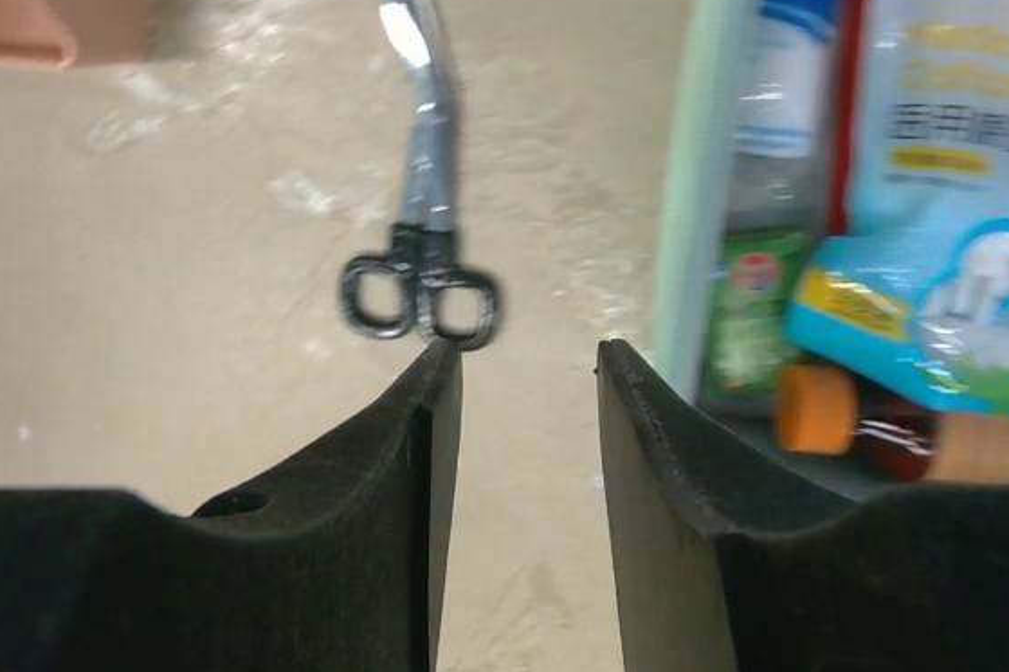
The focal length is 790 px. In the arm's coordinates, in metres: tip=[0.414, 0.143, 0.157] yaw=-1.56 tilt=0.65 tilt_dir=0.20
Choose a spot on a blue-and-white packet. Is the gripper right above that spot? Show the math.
Blue-and-white packet: pixel (1002, 99)
Where the gripper would land: (590, 215)
Gap right in the image ≈ 0.116 m
Gap up in the image ≈ 0.044 m
Image right, in the arm's axes = (cos(yaw), sin(yaw)) = (cos(-1.56), sin(-1.56)) = (0.011, -1.000)
Image up, in the arm's axes = (-sin(yaw), cos(yaw)) = (1.000, 0.011)
Move = gap right × image right + gap up × image up = 0.116 × (0.011, -1.000) + 0.044 × (1.000, 0.011) = (0.045, -0.116) m
Goal = tip + move = (0.414, 0.143) + (0.045, -0.116) = (0.459, 0.027) m
Length of the move = √(0.045² + (-0.116)²) = 0.124 m
Lined up (within 0.02 m)? 0.124 ≥ 0.02, so no
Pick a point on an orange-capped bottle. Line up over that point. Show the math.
Orange-capped bottle: pixel (930, 440)
Where the gripper would land: (590, 215)
Gap right in the image ≈ 0.109 m
Gap up in the image ≈ -0.059 m
Image right, in the arm's axes = (cos(yaw), sin(yaw)) = (cos(-1.56), sin(-1.56)) = (0.011, -1.000)
Image up, in the arm's axes = (-sin(yaw), cos(yaw)) = (1.000, 0.011)
Move = gap right × image right + gap up × image up = 0.109 × (0.011, -1.000) + (-0.059) × (1.000, 0.011) = (-0.058, -0.110) m
Goal = tip + move = (0.414, 0.143) + (-0.058, -0.110) = (0.356, 0.033) m
Length of the move = √((-0.058)² + (-0.110)²) = 0.124 m
Lined up already (within 0.02 m)? 0.124 ≥ 0.02, so no
